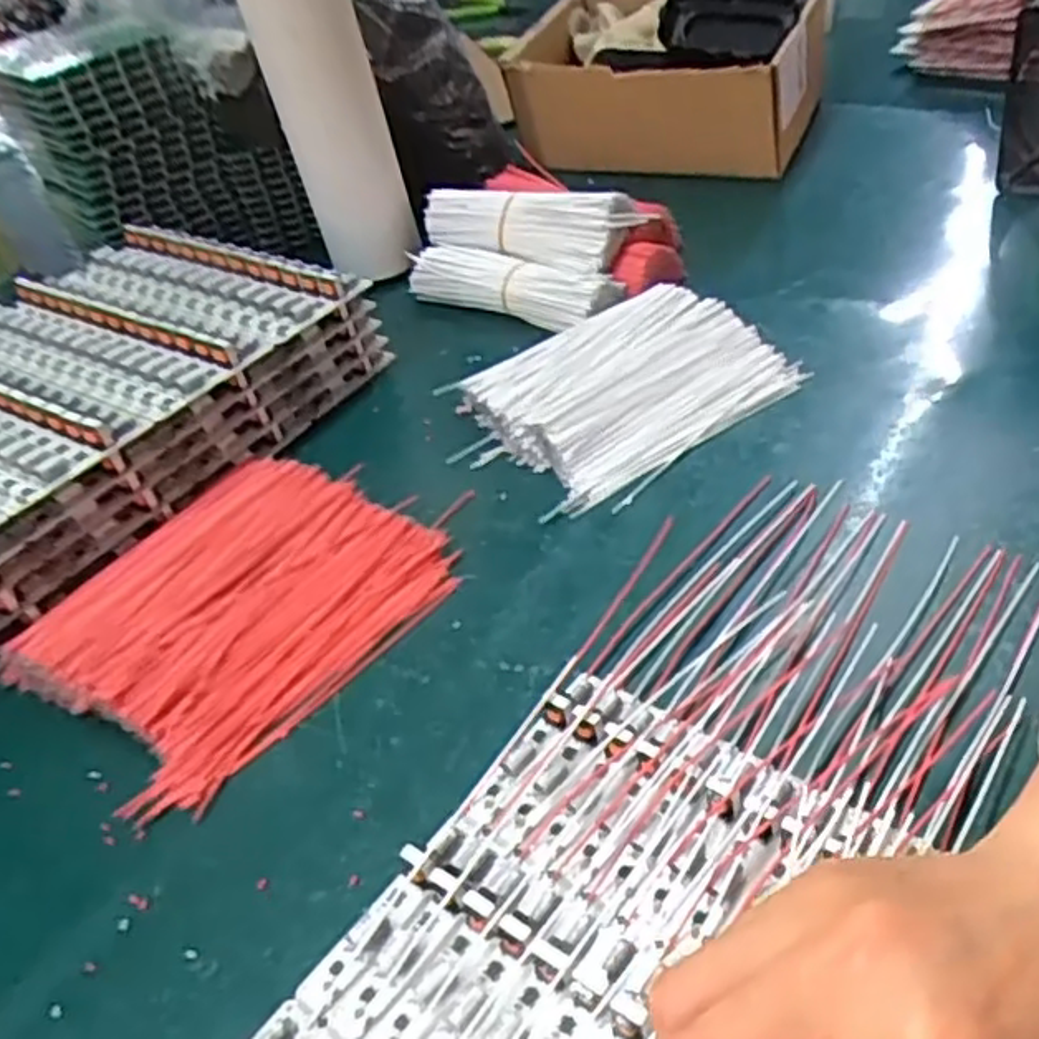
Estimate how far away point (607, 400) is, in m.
0.493
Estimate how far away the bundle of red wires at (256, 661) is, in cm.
41.3
